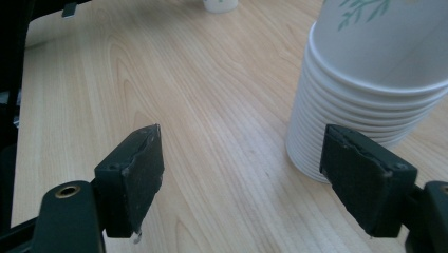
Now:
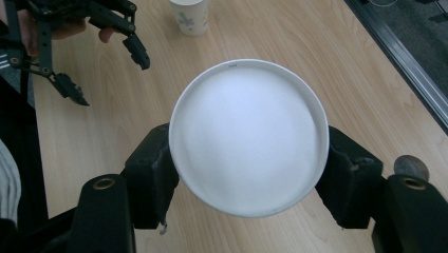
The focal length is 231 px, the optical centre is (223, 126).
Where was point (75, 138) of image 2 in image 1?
[71, 134]
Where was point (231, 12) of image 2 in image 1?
out of view
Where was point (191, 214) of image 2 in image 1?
[277, 225]
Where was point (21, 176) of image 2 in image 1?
out of view
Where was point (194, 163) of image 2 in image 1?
moved
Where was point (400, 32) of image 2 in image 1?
hidden
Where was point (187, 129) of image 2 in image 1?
moved
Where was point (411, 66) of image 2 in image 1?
out of view
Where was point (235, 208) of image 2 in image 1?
moved
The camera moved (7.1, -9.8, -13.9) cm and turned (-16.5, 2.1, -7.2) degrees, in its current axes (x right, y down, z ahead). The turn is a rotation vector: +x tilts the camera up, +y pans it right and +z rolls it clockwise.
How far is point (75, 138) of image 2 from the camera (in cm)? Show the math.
In image 1: (71, 134)
Lens distortion: small
Corrected for the turn = (71, 134) rotated by (16.5, -2.1, 7.2) degrees = (56, 44)
Parallax in y = 44 - 138 = -94 px
Pixels from centre = 44 - 126 = -82 px
Depth = (focal length × move down - pixels from centre × move ahead) / parallax = (231 × (-9.8) - (-82) × (-13.9)) / (-94) = (-2263.8 - 1139.8) / (-94) = -3403.6 / (-94) = 36.2 cm
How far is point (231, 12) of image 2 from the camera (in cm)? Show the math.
In image 1: out of view, so can't triangulate
Depth by eye ≈ 44.3 cm
